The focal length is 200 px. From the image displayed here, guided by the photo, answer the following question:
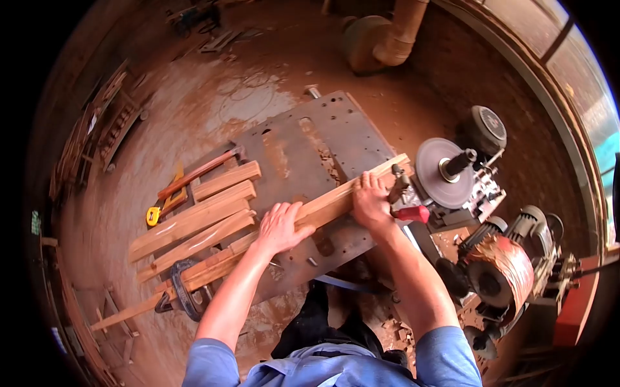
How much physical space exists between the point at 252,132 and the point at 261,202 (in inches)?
9.23

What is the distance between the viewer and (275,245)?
1.388ft

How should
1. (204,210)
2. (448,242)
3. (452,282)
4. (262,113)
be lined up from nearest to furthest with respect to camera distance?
(204,210), (452,282), (448,242), (262,113)

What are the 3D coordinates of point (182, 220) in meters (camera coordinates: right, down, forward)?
(-0.437, 0.067, 0.489)

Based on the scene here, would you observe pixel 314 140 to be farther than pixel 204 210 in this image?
Yes

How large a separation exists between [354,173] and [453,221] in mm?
453

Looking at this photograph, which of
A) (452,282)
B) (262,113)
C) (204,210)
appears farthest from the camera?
(262,113)

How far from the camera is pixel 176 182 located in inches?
20.53

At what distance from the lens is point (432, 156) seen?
555 mm

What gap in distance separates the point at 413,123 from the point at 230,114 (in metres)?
1.652

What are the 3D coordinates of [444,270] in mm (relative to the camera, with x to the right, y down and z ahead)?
(417, 257, 578)

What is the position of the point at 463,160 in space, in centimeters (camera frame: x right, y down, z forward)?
(38.2, -10.4, 44.8)

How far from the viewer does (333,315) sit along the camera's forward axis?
1.114m

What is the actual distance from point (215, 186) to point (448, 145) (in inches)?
29.58

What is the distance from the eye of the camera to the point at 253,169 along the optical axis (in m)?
0.536

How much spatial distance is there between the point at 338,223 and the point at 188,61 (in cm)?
270.3

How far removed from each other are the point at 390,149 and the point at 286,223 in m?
0.393

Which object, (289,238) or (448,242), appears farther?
(448,242)

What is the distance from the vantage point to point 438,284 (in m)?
0.277

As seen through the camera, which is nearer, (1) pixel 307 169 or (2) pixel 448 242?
(1) pixel 307 169

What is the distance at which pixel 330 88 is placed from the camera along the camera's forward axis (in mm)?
1618

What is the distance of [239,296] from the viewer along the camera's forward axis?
0.322 m

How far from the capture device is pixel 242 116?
58.65 inches
